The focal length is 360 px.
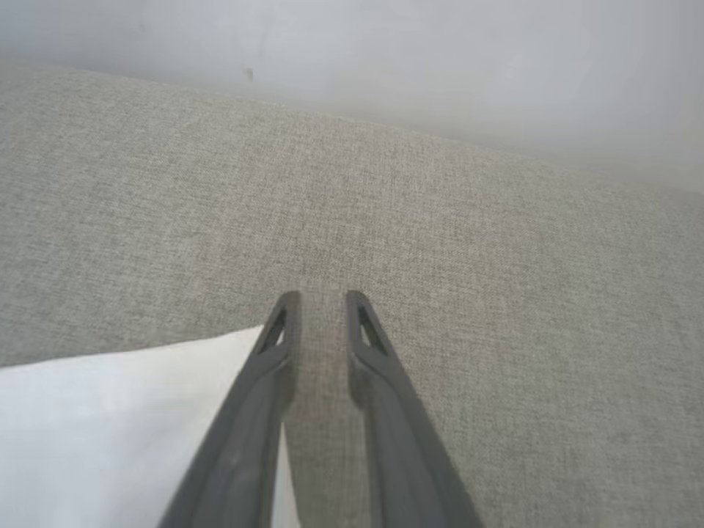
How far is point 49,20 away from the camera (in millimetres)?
274

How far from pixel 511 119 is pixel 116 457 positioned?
1.074 feet

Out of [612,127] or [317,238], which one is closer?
[317,238]

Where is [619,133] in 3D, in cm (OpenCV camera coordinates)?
(21.1, -10.4, 28.9)

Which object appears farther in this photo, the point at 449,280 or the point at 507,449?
the point at 449,280

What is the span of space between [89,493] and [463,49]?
301 mm

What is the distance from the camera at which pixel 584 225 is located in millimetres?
164

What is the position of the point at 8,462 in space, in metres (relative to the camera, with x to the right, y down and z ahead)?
(-0.089, 0.052, 0.085)

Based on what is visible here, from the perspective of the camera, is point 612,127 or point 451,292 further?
point 612,127

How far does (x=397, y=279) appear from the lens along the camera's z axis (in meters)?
0.133

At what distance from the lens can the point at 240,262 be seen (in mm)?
125

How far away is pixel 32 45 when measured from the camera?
296 mm

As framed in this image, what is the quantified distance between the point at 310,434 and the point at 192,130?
0.132 metres

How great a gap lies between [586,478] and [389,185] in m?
0.122

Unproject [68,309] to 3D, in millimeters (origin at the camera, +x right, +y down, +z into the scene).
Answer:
(-89, 14, 107)

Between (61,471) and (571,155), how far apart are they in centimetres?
38.1

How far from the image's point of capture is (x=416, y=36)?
0.248 metres

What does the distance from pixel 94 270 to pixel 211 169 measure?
0.189 ft

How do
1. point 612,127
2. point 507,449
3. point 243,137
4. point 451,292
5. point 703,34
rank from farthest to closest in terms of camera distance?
point 612,127 → point 703,34 → point 243,137 → point 451,292 → point 507,449

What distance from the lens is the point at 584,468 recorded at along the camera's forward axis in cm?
11.3

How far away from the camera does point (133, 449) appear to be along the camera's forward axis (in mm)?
94

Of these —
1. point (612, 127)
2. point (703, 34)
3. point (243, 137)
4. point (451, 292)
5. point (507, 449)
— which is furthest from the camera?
point (612, 127)

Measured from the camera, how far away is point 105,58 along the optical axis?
0.301 meters
